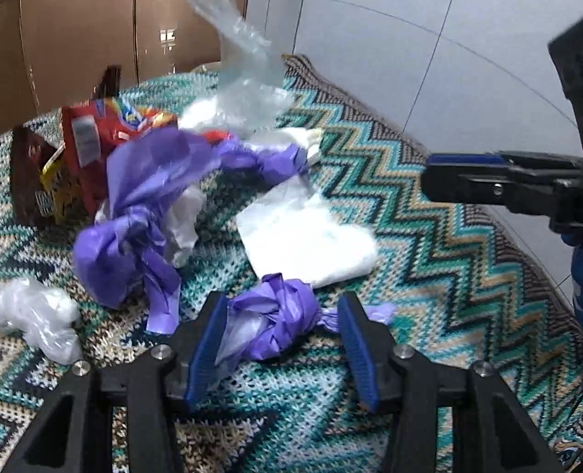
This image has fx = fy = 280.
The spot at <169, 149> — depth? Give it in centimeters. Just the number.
12.4
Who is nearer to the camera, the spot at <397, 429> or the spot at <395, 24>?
spot at <397, 429>
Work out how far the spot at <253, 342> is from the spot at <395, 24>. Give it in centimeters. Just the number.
83.9
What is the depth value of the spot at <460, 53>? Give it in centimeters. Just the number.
47.5
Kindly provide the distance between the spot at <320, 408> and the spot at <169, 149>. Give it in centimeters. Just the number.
14.4
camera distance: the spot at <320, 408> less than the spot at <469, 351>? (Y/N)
Y
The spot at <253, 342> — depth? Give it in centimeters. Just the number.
11.8
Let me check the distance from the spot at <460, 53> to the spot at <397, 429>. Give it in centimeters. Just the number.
74.1
